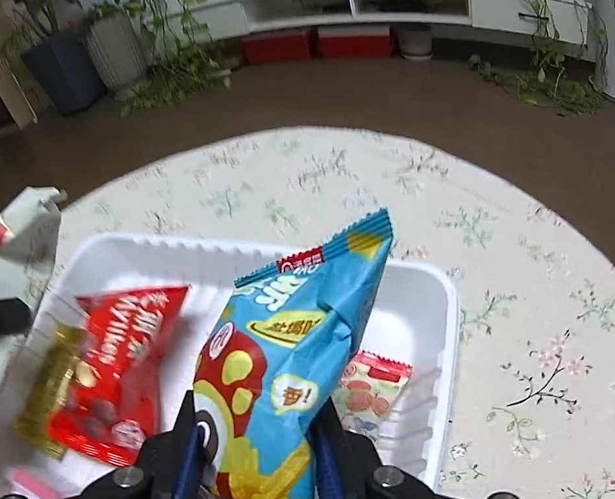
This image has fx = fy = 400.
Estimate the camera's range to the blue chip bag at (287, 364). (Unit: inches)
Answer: About 3.5 inches.
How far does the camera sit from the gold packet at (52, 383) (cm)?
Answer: The depth is 19.7 centimetres.
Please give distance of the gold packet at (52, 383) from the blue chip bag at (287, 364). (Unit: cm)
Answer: It comes to 19.3 centimetres.
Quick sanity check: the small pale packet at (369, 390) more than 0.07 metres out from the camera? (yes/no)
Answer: Yes
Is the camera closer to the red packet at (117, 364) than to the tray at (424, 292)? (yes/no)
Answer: Yes
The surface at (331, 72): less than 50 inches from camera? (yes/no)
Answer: No
